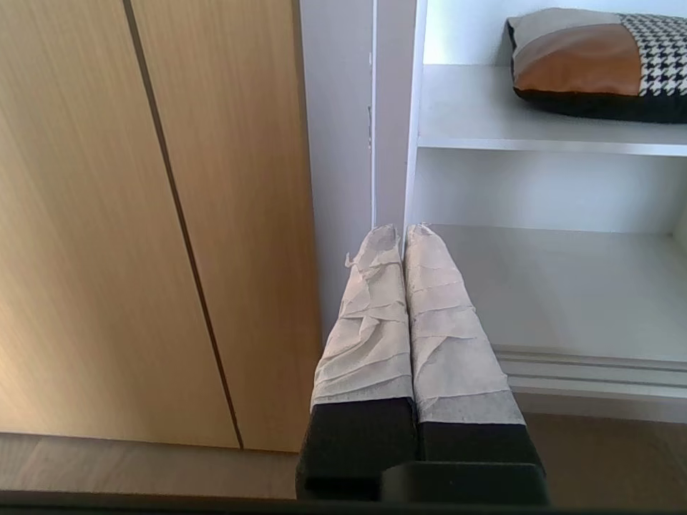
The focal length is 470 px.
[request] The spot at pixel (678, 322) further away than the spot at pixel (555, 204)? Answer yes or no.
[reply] no
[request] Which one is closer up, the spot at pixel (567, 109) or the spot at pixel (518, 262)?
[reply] spot at pixel (567, 109)
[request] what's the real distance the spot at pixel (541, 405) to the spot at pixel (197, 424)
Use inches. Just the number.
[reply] 27.3
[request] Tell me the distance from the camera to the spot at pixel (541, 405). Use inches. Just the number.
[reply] 38.0
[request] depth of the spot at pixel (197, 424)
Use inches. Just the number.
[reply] 35.1
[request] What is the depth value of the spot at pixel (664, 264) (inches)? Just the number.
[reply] 47.7
